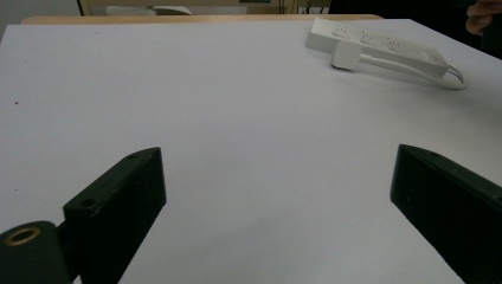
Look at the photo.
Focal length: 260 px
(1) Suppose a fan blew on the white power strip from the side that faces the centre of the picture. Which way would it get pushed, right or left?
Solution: right
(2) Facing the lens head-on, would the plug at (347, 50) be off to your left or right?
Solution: left
